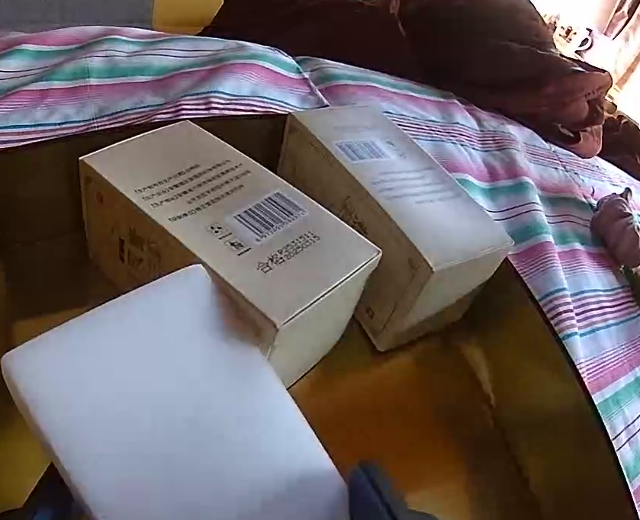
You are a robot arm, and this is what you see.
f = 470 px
Q: So how far away from us is the point at (551, 366) in this picture?
1. 2 inches
2. 7 inches
3. 3 inches
4. 14 inches
A: 2
Q: Depth of the point at (252, 303) from the viewer?
1. 9 inches
2. 2 inches
3. 5 inches
4. 1 inch
A: 3
Q: Depth reading at the point at (534, 146)?
1. 12 inches
2. 7 inches
3. 19 inches
4. 5 inches
A: 3
Q: Which is nearer to us in this shot, the point at (307, 392) or the point at (195, 268)?
1. the point at (195, 268)
2. the point at (307, 392)
A: 1
Q: whats closer to the camera the point at (517, 429) or the point at (43, 496)
1. the point at (517, 429)
2. the point at (43, 496)
A: 2
Q: The point at (307, 392) to the point at (534, 146), how far?
1. 10 inches
2. 17 inches
3. 5 inches
4. 30 inches
A: 2
